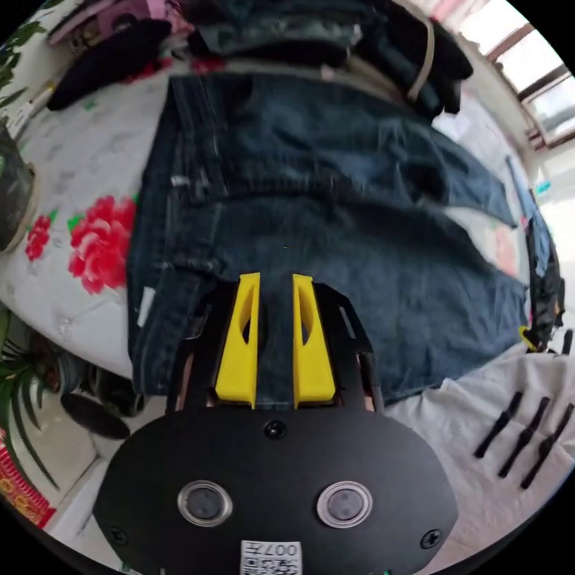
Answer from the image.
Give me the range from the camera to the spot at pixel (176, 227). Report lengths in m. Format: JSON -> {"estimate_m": 0.18}
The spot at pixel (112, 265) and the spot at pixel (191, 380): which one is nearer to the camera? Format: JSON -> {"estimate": "spot at pixel (191, 380)"}
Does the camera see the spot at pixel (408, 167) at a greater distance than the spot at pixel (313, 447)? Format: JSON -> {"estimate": true}
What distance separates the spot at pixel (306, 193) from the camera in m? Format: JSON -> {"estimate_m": 0.20}
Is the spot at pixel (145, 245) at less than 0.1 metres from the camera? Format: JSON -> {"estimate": false}
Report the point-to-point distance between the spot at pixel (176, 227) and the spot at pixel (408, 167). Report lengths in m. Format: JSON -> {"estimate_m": 0.33}
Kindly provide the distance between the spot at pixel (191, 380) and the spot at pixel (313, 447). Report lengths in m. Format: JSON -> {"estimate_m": 0.05}
